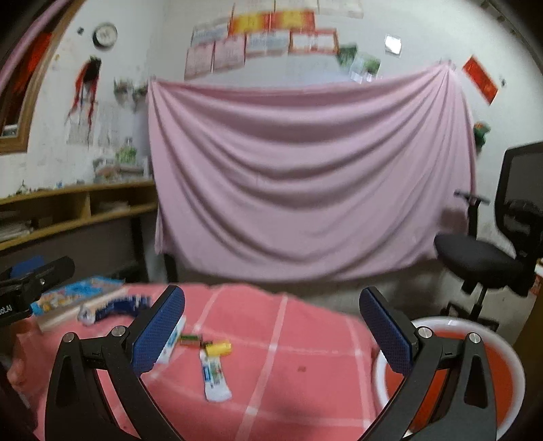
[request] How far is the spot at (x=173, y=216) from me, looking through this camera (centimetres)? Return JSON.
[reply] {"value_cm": 99.6}
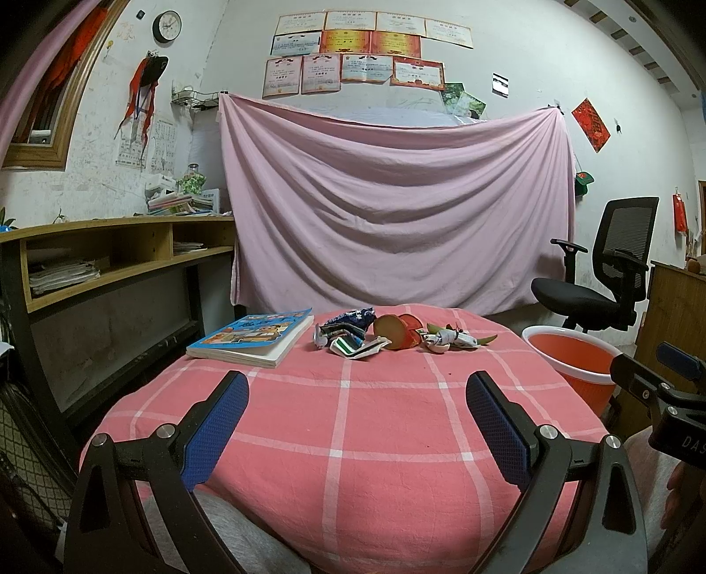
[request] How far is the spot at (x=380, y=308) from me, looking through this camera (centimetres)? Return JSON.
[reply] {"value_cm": 54.2}
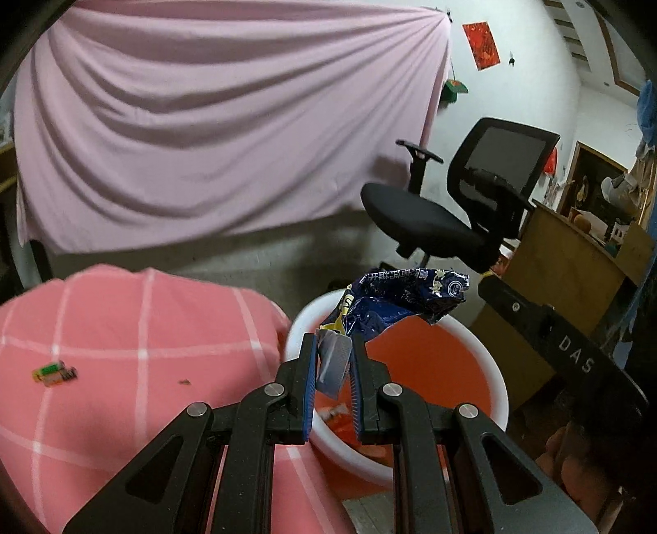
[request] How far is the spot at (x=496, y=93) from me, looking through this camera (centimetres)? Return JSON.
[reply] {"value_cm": 101.8}
